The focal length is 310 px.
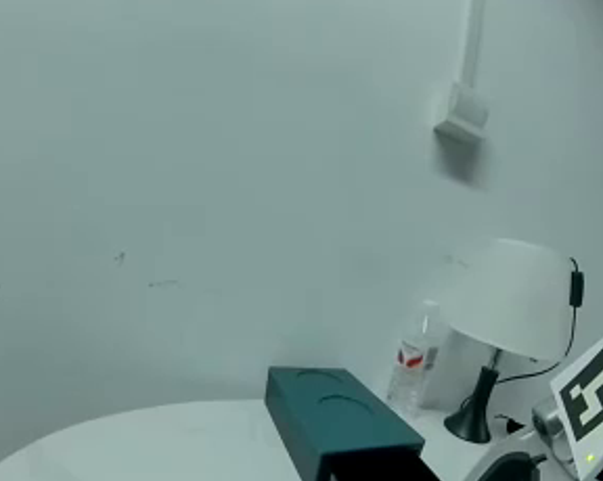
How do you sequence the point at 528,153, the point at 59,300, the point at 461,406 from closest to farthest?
the point at 59,300, the point at 461,406, the point at 528,153

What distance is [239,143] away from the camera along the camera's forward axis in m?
0.526

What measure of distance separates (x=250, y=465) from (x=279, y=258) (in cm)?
32.2

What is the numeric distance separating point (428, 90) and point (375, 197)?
9.13 inches

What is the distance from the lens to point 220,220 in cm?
51.9

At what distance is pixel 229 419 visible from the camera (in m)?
0.424

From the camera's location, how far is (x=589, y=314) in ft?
2.058

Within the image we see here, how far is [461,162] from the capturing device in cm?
58.1

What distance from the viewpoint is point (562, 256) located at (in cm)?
41.9

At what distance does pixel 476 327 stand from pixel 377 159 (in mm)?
325

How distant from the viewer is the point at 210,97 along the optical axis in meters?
0.520

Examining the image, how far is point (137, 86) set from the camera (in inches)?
19.82

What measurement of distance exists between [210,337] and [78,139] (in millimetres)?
395

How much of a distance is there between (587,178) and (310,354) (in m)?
0.781

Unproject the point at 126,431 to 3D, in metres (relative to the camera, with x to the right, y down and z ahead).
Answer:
(-0.242, 0.233, 0.341)

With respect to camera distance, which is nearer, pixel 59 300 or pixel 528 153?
pixel 59 300

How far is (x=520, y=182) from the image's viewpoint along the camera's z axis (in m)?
0.600

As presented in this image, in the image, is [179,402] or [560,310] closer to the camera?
[560,310]

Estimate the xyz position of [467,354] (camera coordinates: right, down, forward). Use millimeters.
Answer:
(349, 221, 573)

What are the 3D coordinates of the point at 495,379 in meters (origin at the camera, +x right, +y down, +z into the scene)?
(0.356, 0.234, 0.472)

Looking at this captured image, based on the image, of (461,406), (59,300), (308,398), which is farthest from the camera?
(461,406)

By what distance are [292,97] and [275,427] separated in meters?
0.529

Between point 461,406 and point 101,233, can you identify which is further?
point 461,406
